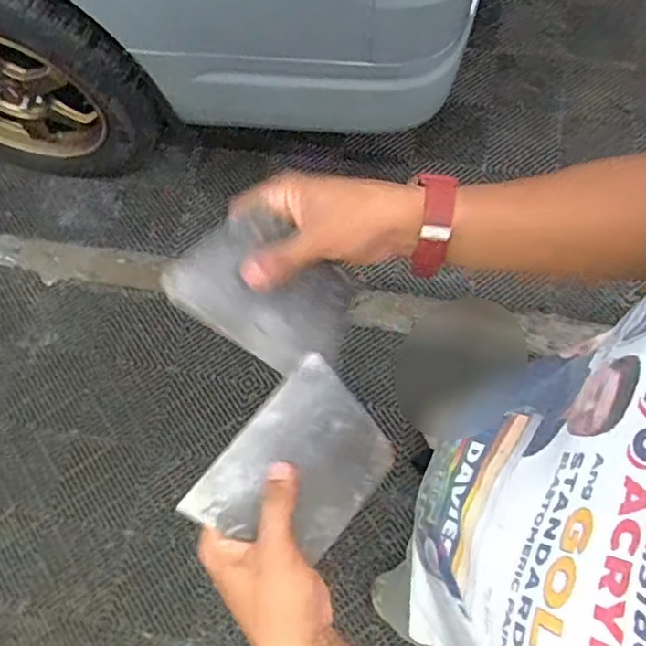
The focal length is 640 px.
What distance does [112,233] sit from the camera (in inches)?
67.60

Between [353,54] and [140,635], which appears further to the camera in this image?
[140,635]

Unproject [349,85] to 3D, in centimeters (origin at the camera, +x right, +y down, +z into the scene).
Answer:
(5.2, -47.0, 126.1)

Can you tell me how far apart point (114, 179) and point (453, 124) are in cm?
95.6

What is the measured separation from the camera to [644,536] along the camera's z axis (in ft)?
0.91

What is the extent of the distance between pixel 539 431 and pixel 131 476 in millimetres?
1312

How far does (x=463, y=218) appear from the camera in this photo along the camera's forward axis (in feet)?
1.54

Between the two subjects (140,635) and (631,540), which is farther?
(140,635)

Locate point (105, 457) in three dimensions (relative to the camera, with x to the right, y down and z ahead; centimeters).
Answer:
(-53.2, 32.9, 156.2)

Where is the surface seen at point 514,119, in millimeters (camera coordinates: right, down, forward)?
(548, -583, 1825)

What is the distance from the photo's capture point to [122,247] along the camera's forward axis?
172.4 cm

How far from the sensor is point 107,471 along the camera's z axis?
155.3 centimetres

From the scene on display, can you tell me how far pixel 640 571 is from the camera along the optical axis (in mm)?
270

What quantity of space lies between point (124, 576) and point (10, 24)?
1.21 metres

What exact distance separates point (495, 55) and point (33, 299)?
142.4 cm

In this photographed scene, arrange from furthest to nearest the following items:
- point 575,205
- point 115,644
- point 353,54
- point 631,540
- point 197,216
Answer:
point 197,216, point 115,644, point 353,54, point 575,205, point 631,540

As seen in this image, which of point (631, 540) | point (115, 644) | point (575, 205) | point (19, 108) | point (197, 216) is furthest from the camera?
point (197, 216)

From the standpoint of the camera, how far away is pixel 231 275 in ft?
1.57

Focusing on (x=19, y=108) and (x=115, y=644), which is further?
(x=19, y=108)

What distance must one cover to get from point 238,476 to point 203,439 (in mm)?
1153

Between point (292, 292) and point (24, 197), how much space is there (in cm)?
150.3

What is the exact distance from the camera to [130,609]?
4.773 ft

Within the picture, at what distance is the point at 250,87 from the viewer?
4.251 ft
